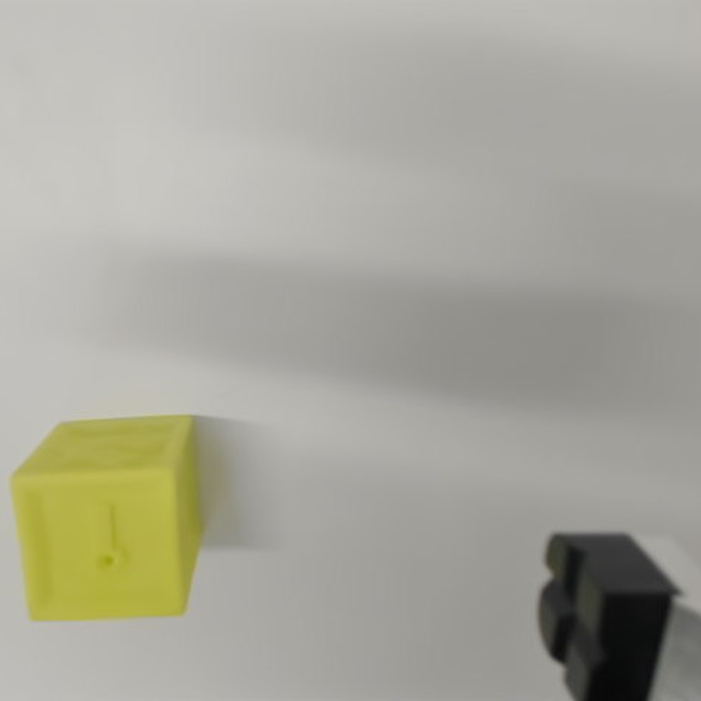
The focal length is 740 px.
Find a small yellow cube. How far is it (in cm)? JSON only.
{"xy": [107, 492], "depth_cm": 24.5}
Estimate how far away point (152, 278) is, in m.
0.278
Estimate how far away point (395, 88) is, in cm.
26.3
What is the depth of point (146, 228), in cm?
27.4
